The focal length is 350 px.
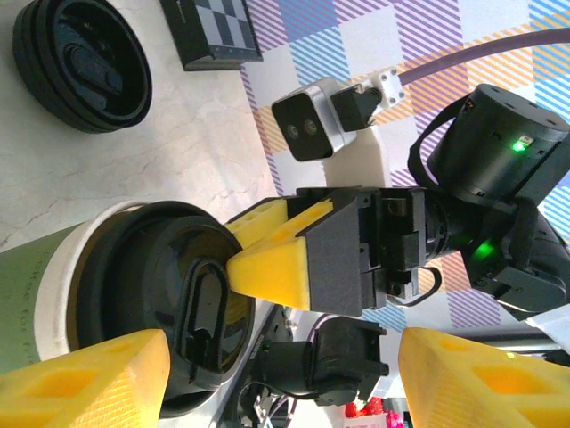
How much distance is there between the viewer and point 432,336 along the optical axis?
0.083m

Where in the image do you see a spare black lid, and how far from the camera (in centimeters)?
(83, 62), 24.0 centimeters

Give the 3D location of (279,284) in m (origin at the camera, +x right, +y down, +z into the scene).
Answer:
(0.000, 0.031, 0.157)

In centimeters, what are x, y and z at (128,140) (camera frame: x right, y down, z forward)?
(-13.2, -6.5, 30.5)

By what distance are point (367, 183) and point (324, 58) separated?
46.1cm

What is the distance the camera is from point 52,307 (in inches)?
4.30

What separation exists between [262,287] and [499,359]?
4.04 inches

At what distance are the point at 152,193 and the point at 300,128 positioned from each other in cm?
17.9

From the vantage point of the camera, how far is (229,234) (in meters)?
0.170

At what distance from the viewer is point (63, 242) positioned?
0.128 meters

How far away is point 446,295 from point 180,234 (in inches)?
26.84

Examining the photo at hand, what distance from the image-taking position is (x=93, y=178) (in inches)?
10.37

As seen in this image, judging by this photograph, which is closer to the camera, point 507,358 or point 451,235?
point 507,358

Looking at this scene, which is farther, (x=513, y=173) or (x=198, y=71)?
(x=198, y=71)

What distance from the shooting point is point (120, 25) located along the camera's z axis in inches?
10.02

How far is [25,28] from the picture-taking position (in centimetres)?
20.3

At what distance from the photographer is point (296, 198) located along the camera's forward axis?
8.63 inches

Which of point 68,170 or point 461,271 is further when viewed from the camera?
point 461,271
